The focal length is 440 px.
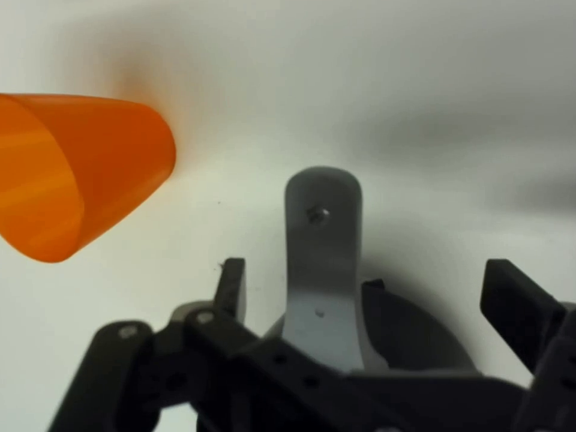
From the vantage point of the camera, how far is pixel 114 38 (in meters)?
0.241

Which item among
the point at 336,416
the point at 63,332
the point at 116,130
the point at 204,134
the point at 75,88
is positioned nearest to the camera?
the point at 336,416

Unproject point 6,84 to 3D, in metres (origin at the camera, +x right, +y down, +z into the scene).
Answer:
(-0.189, -0.088, 0.292)

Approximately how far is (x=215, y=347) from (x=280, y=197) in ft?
0.446

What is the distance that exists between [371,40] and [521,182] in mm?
85

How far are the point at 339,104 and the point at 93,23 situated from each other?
149mm

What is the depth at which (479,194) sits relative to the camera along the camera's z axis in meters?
0.189

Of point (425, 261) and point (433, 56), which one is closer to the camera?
point (433, 56)

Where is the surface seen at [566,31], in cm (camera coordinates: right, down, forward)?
(9.8, -6.5, 15.8)

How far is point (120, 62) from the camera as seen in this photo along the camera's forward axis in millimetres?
245

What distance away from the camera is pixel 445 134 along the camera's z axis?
0.186 meters

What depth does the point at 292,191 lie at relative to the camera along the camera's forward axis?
0.130 metres

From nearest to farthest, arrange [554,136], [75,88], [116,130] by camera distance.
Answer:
[554,136] → [116,130] → [75,88]

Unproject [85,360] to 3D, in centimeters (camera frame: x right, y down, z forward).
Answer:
(-4.6, 3.3, 9.8)

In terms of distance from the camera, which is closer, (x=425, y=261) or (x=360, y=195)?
(x=360, y=195)

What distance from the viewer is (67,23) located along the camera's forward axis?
0.252m

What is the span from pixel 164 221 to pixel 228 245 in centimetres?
4.7

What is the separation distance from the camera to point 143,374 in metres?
0.099

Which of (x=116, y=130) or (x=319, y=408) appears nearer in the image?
(x=319, y=408)

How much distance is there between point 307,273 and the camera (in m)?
0.139

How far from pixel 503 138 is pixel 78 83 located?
0.234 m

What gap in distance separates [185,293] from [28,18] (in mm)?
194

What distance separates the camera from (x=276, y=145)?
22.2 cm
